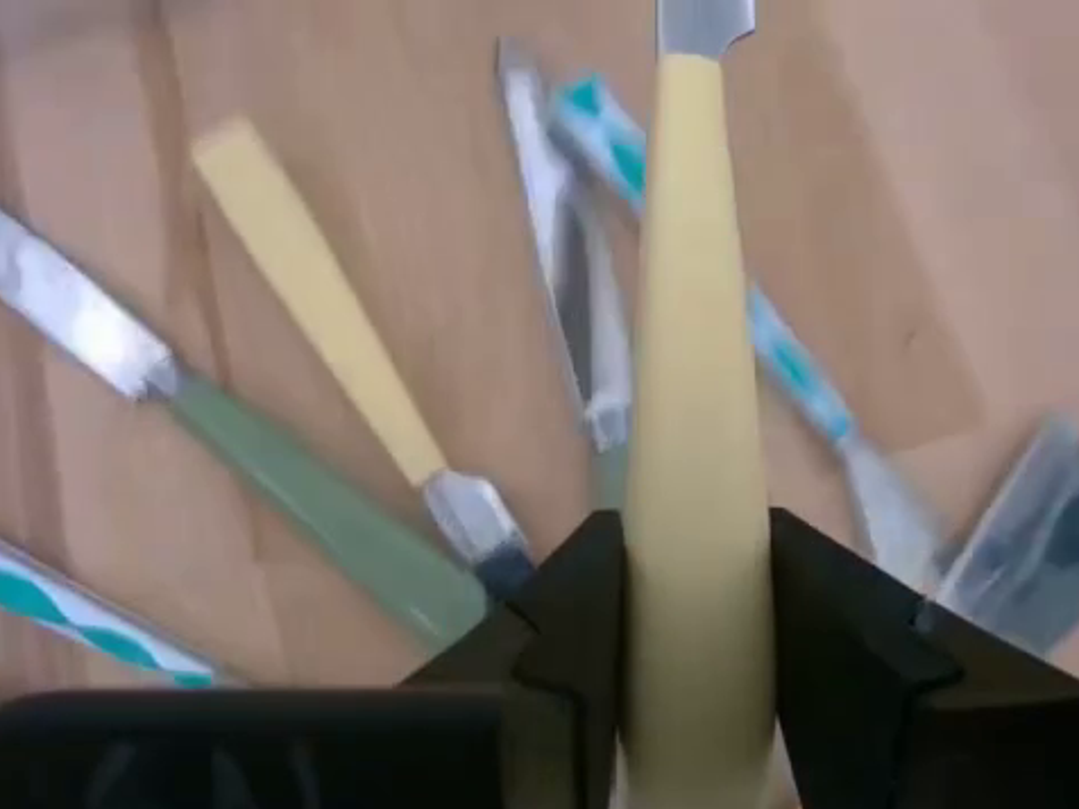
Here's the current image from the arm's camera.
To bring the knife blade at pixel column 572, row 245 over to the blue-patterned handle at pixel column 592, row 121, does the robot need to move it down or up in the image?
up
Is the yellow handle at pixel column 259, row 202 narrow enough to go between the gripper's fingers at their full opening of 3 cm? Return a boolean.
True
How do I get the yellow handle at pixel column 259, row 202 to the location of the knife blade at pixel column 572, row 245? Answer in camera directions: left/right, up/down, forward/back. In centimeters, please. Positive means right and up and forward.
+8.6, -1.2, -0.1
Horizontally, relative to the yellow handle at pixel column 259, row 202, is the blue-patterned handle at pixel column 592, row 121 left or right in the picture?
right
